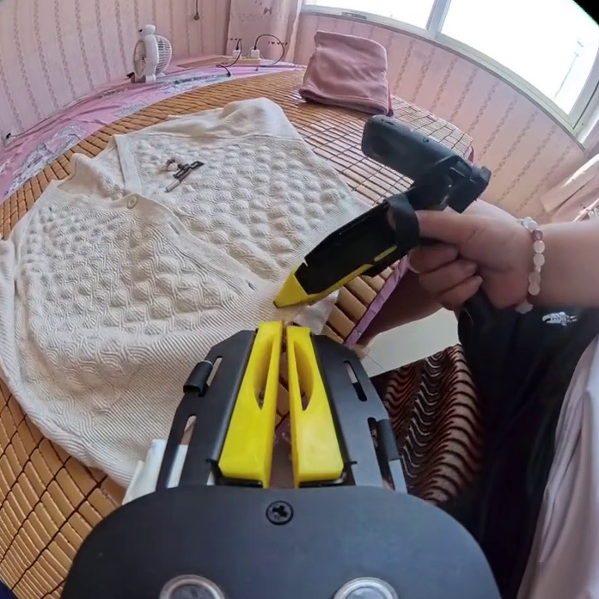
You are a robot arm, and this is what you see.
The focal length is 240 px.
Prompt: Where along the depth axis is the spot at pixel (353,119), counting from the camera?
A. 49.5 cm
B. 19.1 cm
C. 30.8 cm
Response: A. 49.5 cm

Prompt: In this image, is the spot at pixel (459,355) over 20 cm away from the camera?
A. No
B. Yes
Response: B. Yes

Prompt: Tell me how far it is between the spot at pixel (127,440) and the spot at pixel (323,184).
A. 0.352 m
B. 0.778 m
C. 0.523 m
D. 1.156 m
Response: A. 0.352 m

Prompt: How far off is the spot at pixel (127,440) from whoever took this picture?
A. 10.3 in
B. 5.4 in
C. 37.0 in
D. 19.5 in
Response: B. 5.4 in

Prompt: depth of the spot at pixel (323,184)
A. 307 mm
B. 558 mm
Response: A. 307 mm

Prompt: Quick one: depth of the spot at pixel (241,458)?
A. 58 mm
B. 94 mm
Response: A. 58 mm

